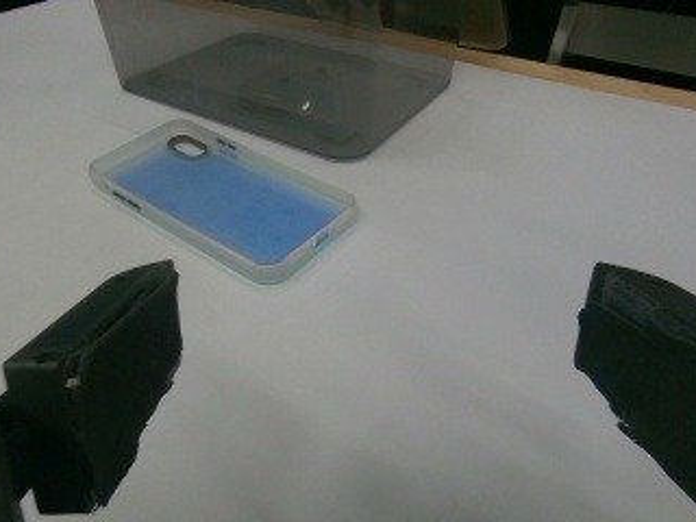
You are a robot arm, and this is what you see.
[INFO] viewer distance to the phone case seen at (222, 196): 262 mm
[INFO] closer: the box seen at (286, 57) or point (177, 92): the box seen at (286, 57)
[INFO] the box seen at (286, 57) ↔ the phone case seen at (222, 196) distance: 86 mm
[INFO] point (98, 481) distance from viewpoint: 64 mm
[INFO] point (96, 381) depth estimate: 63 mm
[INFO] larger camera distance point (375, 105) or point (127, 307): point (375, 105)
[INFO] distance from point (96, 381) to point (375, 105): 245 mm
